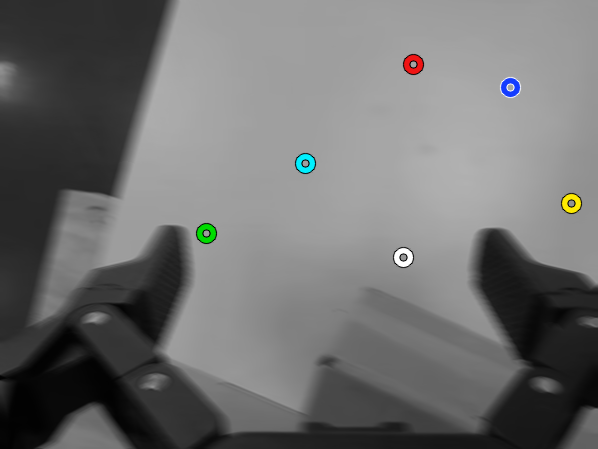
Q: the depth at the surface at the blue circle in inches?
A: approximately 16.4 inches
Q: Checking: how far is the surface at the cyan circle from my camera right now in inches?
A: approximately 17.4 inches
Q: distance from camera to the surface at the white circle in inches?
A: approximately 17.1 inches
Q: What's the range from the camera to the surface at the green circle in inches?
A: approximately 18.0 inches
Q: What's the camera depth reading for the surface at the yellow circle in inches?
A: approximately 16.3 inches
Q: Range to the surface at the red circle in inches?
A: approximately 16.8 inches
